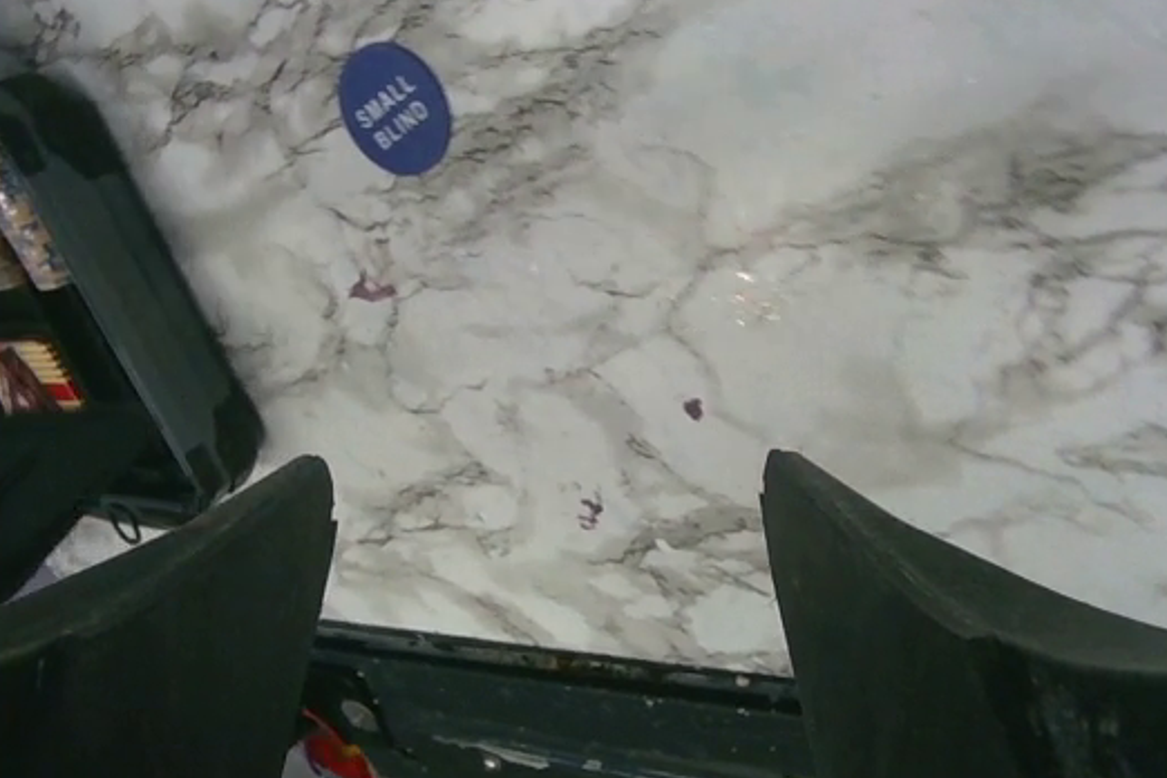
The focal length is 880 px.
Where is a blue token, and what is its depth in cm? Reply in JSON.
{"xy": [392, 99], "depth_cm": 31.0}
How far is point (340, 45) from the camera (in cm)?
31.3
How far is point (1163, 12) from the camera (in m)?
0.200
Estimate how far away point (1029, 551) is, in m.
0.292
